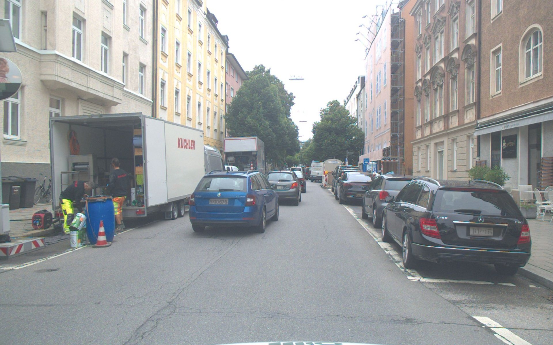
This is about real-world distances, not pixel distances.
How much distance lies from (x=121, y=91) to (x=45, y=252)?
1757cm

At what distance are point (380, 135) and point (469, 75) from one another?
22211 mm

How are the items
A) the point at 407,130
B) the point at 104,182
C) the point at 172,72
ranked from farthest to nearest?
the point at 407,130 → the point at 172,72 → the point at 104,182

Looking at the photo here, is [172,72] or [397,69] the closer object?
[172,72]

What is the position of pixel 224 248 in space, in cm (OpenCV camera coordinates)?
(-111, 149, 920)

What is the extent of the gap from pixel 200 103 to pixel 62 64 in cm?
2650

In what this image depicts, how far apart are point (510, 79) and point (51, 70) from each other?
1913cm

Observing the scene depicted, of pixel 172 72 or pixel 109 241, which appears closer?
pixel 109 241

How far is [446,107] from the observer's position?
2896 centimetres

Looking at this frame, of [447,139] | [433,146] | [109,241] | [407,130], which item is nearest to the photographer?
[109,241]

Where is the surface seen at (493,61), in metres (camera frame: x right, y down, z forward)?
(9.97, -4.85, 21.81)

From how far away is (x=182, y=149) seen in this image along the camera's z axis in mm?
15134

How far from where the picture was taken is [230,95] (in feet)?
205

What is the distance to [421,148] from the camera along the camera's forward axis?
120 ft

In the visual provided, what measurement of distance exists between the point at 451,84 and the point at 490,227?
23277mm

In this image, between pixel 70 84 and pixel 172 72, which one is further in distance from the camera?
pixel 172 72

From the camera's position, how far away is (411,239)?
308 inches

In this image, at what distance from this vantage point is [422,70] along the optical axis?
3552 centimetres

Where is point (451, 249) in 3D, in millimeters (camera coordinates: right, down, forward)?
(2439, 1090, 6669)

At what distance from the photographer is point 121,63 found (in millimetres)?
25223

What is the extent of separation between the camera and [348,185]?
21428mm

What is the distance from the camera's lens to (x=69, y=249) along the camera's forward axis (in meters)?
9.33

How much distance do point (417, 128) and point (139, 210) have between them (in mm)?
28929
